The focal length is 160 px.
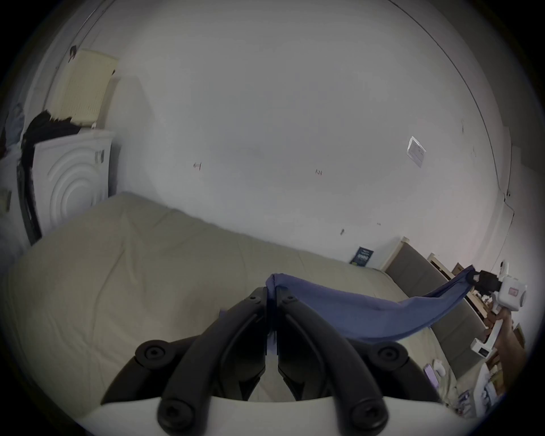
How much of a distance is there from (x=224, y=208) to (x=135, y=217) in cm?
48.7

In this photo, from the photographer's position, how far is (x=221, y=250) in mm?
668

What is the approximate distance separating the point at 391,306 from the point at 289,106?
893 mm

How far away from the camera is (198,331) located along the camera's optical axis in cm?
32.0

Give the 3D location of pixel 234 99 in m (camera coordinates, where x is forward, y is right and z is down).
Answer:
(0.673, -0.200, -0.617)

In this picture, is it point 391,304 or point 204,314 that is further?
point 204,314

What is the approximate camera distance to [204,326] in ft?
1.12

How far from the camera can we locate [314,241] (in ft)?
3.33

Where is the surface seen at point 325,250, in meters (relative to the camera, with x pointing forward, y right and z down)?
(1.051, 0.357, 0.216)

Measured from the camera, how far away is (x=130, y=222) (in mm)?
529

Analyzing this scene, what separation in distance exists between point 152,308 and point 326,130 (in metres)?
1.05

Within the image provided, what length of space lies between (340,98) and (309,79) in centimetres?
20.2

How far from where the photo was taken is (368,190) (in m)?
0.91

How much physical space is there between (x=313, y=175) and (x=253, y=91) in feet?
1.85

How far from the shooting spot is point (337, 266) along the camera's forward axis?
0.94 metres

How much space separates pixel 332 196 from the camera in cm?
91.1

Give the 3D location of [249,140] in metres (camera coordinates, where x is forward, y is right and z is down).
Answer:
(0.766, -0.118, -0.403)

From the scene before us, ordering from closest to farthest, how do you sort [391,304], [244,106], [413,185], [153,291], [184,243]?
[391,304] → [153,291] → [184,243] → [244,106] → [413,185]

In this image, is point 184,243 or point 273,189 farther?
point 273,189

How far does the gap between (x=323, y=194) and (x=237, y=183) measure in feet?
1.61

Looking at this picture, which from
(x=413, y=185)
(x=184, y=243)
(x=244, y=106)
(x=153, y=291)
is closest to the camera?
(x=153, y=291)

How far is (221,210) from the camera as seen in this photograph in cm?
89.4
